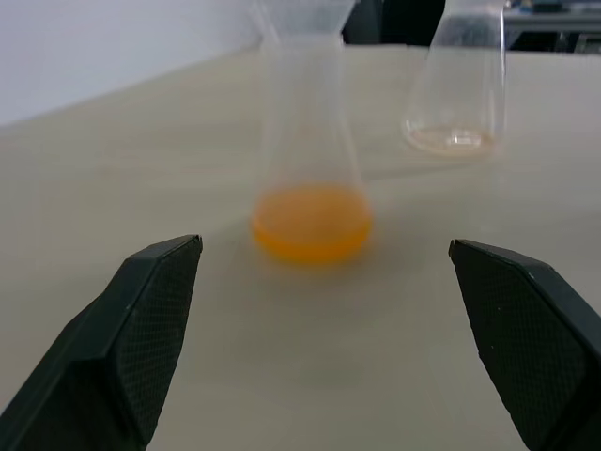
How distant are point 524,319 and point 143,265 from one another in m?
0.074

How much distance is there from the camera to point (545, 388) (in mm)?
64

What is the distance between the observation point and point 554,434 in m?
0.062

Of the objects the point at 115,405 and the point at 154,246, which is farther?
the point at 154,246

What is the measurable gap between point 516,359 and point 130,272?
76 mm

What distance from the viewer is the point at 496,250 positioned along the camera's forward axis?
0.293 ft

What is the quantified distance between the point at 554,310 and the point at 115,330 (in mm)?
73

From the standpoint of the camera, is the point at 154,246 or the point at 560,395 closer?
the point at 560,395

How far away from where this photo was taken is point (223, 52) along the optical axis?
0.811 metres

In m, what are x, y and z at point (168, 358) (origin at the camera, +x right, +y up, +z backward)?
(-0.027, -0.027, -0.076)

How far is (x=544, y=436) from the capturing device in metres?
0.064

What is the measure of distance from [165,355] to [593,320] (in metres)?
0.078

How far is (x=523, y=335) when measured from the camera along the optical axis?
2.73 inches

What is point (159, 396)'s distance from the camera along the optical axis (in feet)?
0.235

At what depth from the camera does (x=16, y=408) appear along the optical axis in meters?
0.051

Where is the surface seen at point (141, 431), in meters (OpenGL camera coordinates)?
(-0.028, -0.036, -0.065)

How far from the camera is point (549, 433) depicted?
6.3cm

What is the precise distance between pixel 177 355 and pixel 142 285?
0.077 ft

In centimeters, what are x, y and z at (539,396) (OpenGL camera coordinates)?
(4.3, -3.1, -6.5)
